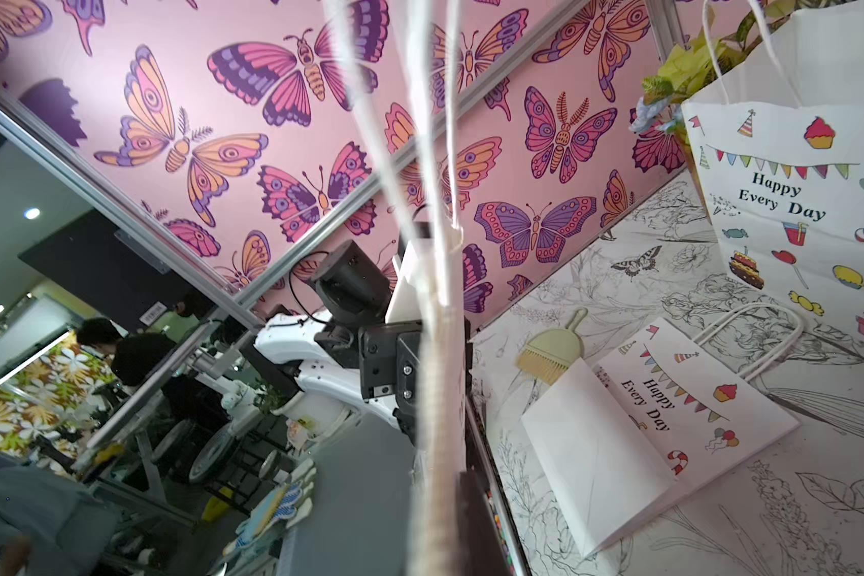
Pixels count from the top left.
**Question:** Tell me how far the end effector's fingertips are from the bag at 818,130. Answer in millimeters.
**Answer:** 393 mm.

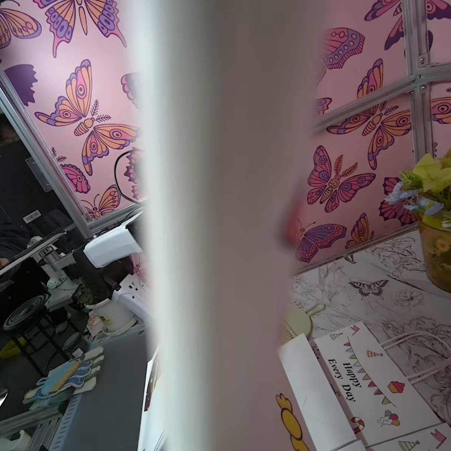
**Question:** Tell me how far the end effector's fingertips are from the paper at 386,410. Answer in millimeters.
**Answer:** 55 mm.

